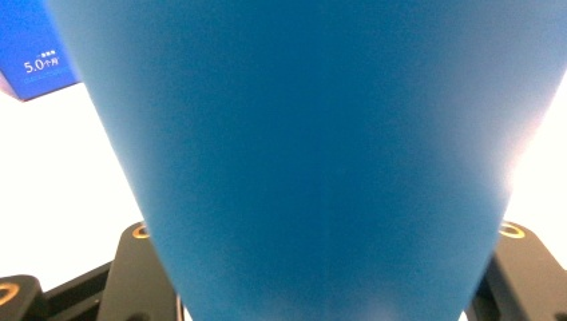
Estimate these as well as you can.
(1) please estimate depth for the point at (x=32, y=26)
Answer in metres.
Solution: About 0.289 m.
(2) how far is it the point at (x=62, y=151) to the point at (x=78, y=131)
Answer in metres.
Solution: About 0.031 m.
(3) What depth would a depth sensor at the camera report for the point at (x=87, y=257), in metres?
Solution: About 0.140 m.
(4) Need depth of the point at (x=54, y=142) from the camera. Answer in metres.
Solution: About 0.235 m.
(5) Is the point at (x=27, y=114) at less than 0.2 m from the camera? Write 1 for yes and 0 for no.
Solution: 0
